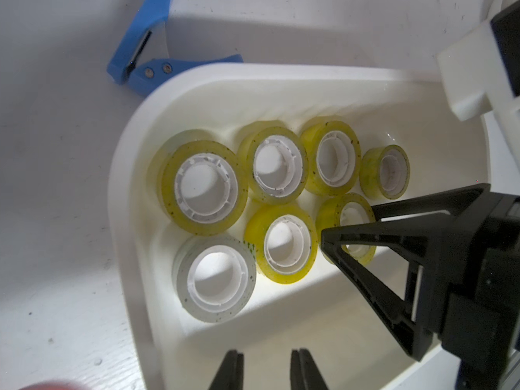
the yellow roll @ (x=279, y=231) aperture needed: 4.3 centimetres
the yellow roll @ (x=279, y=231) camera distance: 17.6 centimetres
